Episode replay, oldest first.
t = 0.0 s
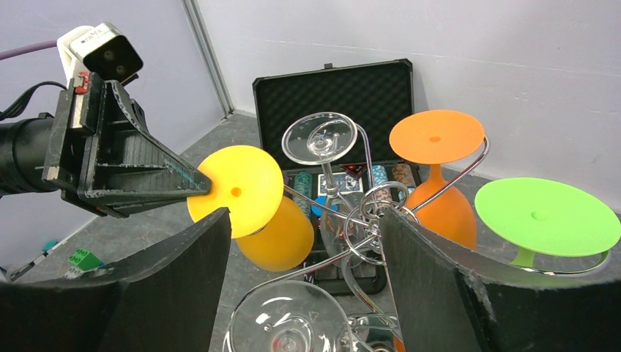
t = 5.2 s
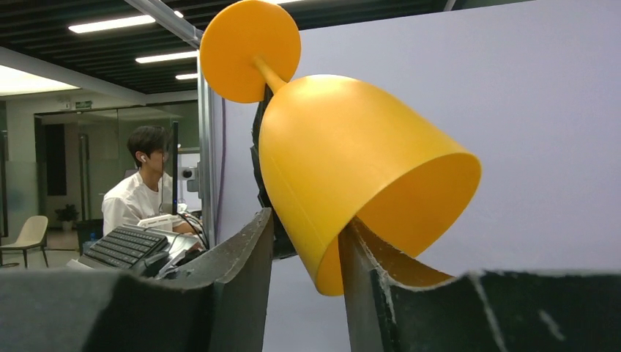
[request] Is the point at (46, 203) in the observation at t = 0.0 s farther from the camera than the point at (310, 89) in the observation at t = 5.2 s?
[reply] yes
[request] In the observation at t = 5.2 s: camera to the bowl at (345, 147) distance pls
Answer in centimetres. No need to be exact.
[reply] 12 cm
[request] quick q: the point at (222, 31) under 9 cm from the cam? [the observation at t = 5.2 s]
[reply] no
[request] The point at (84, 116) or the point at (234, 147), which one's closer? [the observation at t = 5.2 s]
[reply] the point at (234, 147)
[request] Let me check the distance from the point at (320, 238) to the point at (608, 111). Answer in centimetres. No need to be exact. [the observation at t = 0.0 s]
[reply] 52 cm
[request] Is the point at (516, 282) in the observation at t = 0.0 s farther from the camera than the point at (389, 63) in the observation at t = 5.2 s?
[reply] no
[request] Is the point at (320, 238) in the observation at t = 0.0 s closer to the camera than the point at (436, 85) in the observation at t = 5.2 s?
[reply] yes
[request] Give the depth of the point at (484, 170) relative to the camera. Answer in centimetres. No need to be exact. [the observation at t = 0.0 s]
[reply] 70 cm
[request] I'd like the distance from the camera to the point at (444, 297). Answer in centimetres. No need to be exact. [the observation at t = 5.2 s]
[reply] 4 cm
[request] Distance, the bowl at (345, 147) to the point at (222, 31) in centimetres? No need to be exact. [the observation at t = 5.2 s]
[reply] 14 cm
